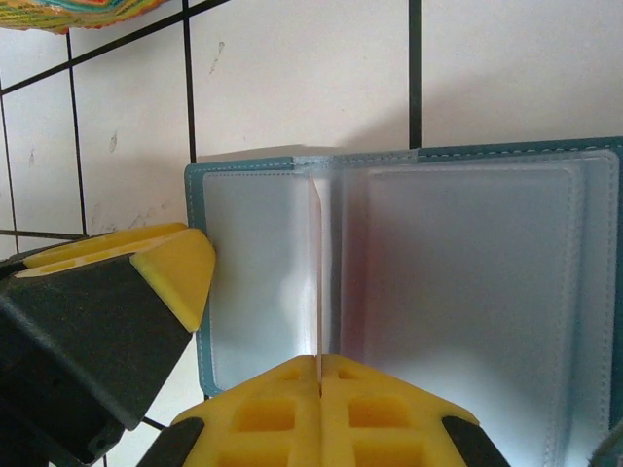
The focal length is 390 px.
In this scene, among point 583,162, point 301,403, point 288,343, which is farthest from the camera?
point 288,343

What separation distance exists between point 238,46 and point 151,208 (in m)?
0.09

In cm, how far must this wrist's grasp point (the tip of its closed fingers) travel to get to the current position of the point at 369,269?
4.5

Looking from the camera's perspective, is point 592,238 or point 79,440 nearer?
point 592,238

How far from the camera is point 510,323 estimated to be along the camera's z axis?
0.343 feet

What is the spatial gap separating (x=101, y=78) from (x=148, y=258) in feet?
0.44

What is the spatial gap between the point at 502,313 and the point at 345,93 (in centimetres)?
8.3

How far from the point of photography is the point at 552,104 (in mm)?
96

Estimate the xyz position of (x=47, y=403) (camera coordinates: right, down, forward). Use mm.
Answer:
(-81, 51, 117)

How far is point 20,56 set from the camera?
24.9 cm

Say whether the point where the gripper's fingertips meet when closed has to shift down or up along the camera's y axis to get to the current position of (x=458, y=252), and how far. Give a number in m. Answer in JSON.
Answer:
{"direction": "up", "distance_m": 0.030}

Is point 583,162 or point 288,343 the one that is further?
point 288,343

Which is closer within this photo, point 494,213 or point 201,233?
point 494,213

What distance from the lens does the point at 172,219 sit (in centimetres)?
18.2

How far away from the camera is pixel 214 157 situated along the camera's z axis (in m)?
0.16

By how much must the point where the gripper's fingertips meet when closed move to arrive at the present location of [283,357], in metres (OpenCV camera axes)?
(-0.013, 0.013, 0.057)

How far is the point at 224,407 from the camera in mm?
68

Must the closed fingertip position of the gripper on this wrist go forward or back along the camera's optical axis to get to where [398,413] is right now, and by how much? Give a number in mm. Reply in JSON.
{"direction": "back", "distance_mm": 23}

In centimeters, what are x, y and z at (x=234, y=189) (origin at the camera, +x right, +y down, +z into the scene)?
(-3.1, -2.0, 15.6)

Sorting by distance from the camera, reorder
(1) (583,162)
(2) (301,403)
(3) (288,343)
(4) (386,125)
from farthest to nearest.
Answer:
(3) (288,343) → (4) (386,125) → (1) (583,162) → (2) (301,403)

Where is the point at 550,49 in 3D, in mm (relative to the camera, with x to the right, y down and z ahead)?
(60, -47, 95)

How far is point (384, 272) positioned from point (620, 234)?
6.1cm

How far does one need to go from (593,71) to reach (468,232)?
4.8 cm

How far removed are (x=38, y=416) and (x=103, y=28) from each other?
0.18 m

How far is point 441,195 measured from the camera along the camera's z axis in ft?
0.37

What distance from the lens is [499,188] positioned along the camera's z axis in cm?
10.3

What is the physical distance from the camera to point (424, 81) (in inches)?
4.42
